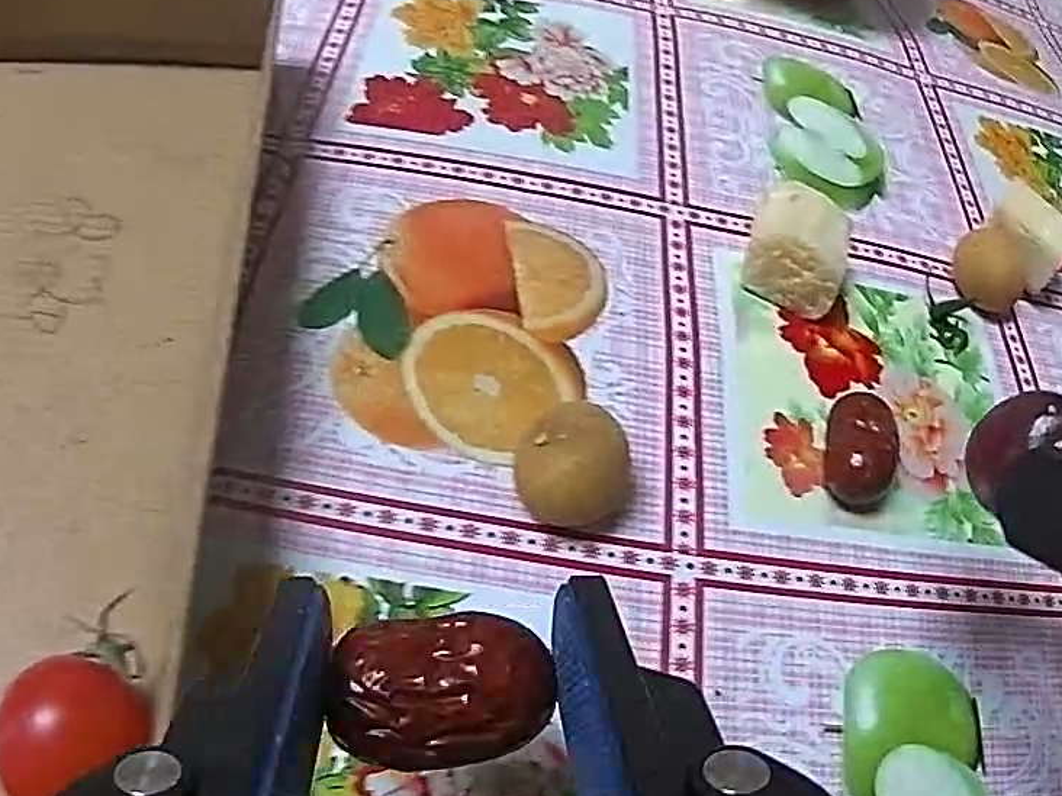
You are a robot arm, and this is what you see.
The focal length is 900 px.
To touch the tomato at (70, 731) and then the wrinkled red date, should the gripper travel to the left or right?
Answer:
right
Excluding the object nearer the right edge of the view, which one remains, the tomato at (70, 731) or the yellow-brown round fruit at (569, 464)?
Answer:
the tomato
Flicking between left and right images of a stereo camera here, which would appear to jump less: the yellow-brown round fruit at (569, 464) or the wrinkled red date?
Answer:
the yellow-brown round fruit
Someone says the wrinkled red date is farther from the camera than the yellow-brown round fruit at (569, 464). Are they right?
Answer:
no
